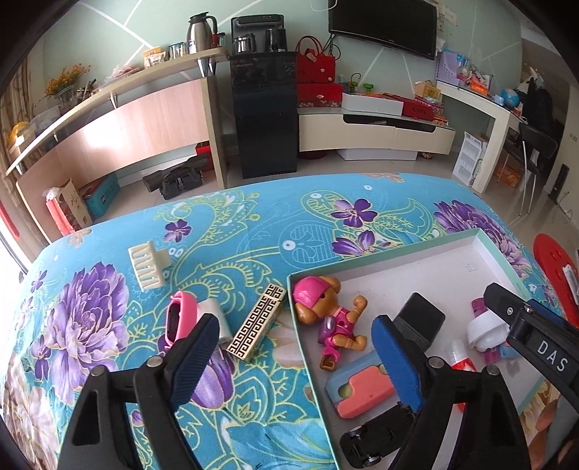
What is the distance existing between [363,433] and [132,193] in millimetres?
1665

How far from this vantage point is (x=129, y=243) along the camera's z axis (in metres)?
0.268

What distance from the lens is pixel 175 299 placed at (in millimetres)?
196

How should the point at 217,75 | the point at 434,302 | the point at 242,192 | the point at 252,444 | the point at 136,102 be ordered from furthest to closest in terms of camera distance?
the point at 217,75
the point at 136,102
the point at 242,192
the point at 434,302
the point at 252,444

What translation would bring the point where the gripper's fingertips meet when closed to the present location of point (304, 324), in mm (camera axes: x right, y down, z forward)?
(9, 22, 47)

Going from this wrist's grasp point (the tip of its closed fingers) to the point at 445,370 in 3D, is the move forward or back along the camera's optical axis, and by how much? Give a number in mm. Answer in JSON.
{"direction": "back", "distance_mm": 70}

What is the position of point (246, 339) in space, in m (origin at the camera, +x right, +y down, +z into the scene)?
(-0.041, 0.073, 0.179)

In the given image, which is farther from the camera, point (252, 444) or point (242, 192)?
point (242, 192)

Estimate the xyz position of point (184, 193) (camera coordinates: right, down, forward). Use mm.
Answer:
(-619, -345, 1110)

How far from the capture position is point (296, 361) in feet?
0.582

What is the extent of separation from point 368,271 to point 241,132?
1.069m

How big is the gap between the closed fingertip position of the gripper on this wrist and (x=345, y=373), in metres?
0.072

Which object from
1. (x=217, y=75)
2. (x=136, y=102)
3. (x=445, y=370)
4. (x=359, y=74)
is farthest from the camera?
(x=359, y=74)

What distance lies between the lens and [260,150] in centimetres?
110.0

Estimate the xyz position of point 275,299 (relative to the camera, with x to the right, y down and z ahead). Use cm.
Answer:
(-1.7, 4.2, 20.4)

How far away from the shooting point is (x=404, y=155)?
139.4 centimetres

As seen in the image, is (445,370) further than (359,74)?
No

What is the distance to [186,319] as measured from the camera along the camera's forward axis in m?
0.164

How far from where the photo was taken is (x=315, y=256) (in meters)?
0.252

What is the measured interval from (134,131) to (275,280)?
136.6 centimetres

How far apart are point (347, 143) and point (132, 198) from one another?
142.0 centimetres

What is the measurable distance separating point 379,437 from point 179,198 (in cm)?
127.7

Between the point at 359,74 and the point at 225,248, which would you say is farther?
the point at 359,74

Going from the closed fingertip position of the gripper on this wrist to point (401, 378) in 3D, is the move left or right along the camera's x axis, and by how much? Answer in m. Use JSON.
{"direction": "right", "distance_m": 0.043}

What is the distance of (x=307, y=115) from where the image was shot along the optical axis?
1025 millimetres

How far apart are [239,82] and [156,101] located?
1.676 feet

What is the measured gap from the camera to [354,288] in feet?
0.730
